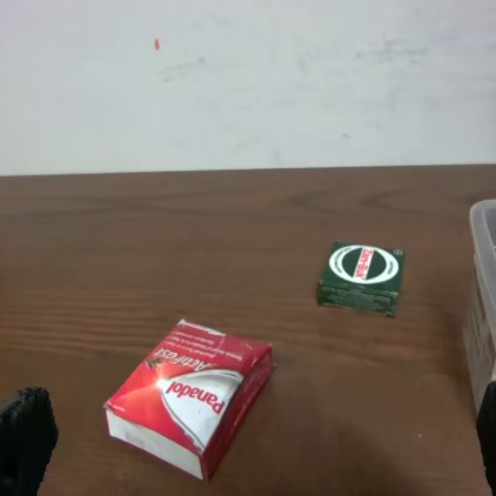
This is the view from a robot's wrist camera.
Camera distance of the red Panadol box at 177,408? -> The estimated depth of the red Panadol box at 177,408 from the camera is 9.9 inches.
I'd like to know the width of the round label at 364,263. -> For the round label at 364,263, the width is 2.2 inches.
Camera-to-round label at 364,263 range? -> The camera depth at the round label at 364,263 is 14.5 inches.
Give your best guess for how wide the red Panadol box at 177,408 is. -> Side to side, the width of the red Panadol box at 177,408 is about 2.8 inches.
